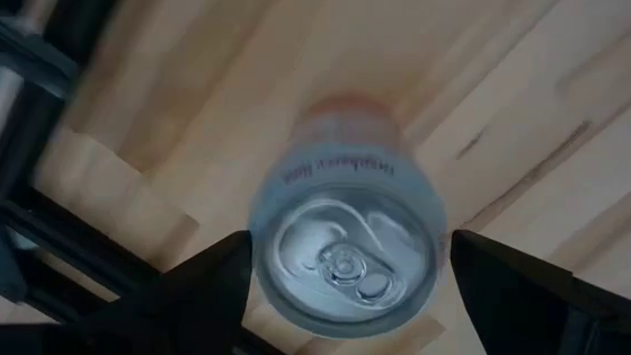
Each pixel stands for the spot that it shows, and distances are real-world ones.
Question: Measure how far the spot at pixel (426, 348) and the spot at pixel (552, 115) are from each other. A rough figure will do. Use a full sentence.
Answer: distance from the spot at pixel (426, 348) to the spot at pixel (552, 115) is roughly 18cm

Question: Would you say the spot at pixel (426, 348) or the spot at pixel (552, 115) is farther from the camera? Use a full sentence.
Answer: Looking at the spot at pixel (426, 348) and the spot at pixel (552, 115), the one further back is the spot at pixel (426, 348).

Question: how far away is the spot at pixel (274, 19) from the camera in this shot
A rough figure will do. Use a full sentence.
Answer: The spot at pixel (274, 19) appears at a camera distance of 20cm.

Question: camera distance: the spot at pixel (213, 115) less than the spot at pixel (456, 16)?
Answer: No

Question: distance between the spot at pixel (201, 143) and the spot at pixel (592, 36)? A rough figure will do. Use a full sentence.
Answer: Taking depth into account, the spot at pixel (201, 143) and the spot at pixel (592, 36) are 22cm apart.

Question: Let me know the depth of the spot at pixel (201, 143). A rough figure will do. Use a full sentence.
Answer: From the viewpoint of this photo, the spot at pixel (201, 143) is 23cm away.

